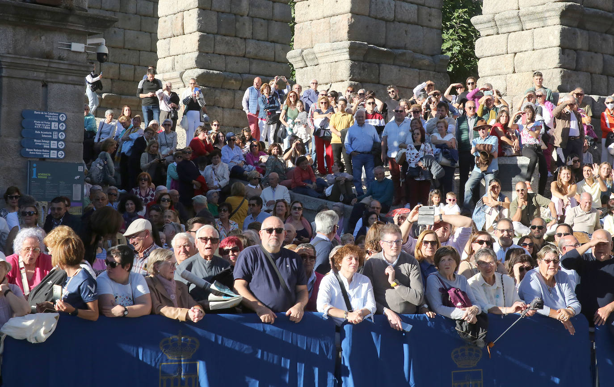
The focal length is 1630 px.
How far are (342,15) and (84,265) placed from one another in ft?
72.4

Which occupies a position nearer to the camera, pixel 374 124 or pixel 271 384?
pixel 271 384

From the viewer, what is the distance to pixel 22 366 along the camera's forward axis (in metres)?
10.5

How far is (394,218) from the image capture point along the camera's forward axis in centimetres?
2071

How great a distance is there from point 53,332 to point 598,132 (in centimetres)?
2088

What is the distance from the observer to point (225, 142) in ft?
95.6

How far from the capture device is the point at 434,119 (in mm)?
26334

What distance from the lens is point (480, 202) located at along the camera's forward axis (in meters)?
22.6

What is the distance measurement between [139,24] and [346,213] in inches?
854

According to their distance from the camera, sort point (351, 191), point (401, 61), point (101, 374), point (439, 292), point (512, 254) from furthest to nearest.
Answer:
point (401, 61) > point (351, 191) > point (512, 254) > point (439, 292) > point (101, 374)

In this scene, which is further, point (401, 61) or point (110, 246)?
point (401, 61)

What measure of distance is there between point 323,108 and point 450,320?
16.5 meters

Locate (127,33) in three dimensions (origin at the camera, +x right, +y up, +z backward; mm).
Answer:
(-4854, 4328, -44131)

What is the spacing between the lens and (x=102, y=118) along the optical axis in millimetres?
40814

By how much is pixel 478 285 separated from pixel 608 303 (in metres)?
1.59

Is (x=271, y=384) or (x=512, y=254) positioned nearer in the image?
(x=271, y=384)

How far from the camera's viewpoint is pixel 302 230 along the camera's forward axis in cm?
2068

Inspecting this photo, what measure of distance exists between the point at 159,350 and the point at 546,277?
457 cm

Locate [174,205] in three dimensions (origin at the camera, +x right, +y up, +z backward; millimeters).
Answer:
(-1807, -158, -22250)

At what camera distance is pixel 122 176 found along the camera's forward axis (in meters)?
25.6

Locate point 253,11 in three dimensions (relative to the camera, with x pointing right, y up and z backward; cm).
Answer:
(-128, 433, -3888)

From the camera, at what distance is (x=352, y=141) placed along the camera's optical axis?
2647 cm

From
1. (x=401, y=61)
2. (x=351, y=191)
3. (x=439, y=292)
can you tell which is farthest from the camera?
(x=401, y=61)
